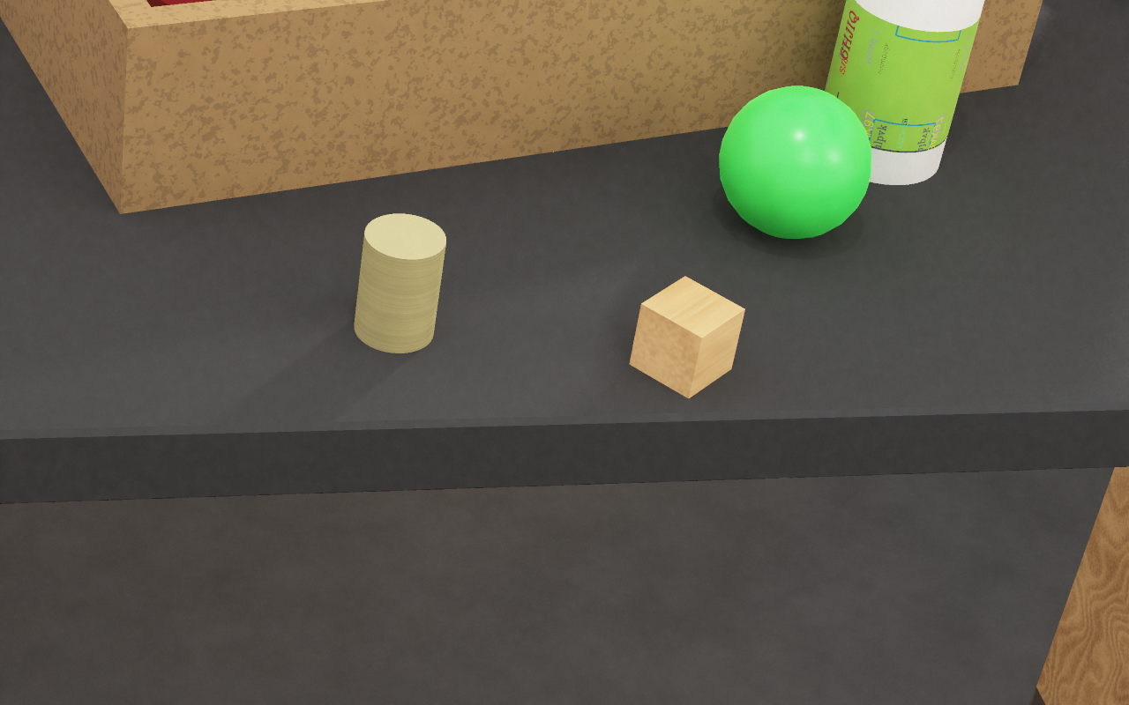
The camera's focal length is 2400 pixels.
Q1. Judging by the image, how wide do you think the cylinder at column 400, row 283 is in cm?
A1. Around 2.7 centimeters, I'd say.

Q2. how big is the cylinder at column 400, row 283 lengthwise
Measure in cm.
A2. Estimated 4.7 centimeters.

Q3. Set the gripper width for the ball at column 796, row 162: how wide is it in cm?
A3. Just about 5.6 centimeters.

